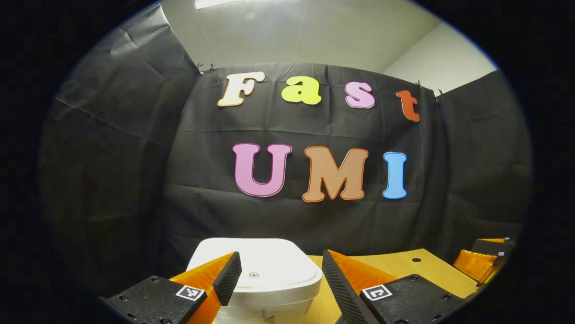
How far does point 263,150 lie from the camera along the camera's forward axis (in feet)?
2.702

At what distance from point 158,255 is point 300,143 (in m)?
1.050

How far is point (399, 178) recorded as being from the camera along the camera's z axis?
0.737 m

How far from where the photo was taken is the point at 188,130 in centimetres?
86.0

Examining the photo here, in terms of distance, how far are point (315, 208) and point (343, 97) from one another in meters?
0.720

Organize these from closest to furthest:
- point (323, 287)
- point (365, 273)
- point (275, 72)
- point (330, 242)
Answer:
point (365, 273) → point (323, 287) → point (330, 242) → point (275, 72)

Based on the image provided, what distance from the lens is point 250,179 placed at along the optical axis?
2.637 ft

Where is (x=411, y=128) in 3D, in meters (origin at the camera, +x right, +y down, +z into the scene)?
(0.725, -0.242, 0.754)

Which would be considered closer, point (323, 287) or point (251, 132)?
point (323, 287)

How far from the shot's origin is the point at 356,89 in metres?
0.863

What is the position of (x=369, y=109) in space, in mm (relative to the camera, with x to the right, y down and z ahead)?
(479, -354, 844)

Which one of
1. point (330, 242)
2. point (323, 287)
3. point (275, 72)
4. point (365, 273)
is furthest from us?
point (275, 72)

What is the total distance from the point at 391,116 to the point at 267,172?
0.792 metres

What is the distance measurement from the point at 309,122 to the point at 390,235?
845mm

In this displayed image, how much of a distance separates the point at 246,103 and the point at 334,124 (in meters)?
0.513

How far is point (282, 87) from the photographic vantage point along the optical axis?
89.3 centimetres

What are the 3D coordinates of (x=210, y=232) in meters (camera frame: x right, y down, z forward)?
(-0.428, 0.436, 0.768)

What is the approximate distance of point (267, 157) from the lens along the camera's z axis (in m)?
0.818

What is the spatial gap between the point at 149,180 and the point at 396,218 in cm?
129.8

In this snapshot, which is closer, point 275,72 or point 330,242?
point 330,242

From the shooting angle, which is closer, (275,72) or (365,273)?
(365,273)

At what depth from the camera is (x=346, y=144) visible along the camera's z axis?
0.808 m

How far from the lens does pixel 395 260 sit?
515 mm
